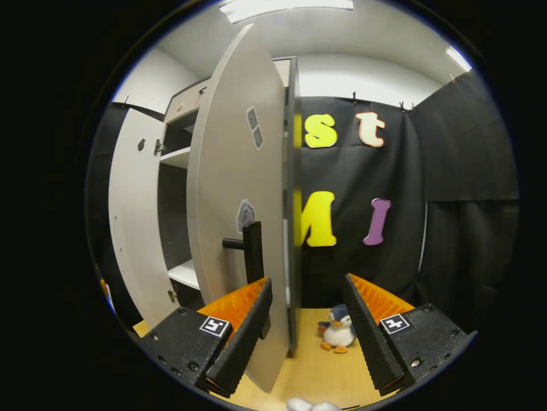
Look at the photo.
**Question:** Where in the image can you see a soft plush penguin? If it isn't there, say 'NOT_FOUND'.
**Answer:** 338,335

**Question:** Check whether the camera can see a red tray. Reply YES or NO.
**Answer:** NO

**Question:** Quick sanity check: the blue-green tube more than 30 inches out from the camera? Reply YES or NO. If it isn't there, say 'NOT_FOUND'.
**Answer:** NOT_FOUND

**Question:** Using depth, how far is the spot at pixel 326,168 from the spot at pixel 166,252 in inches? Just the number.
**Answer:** 32.9

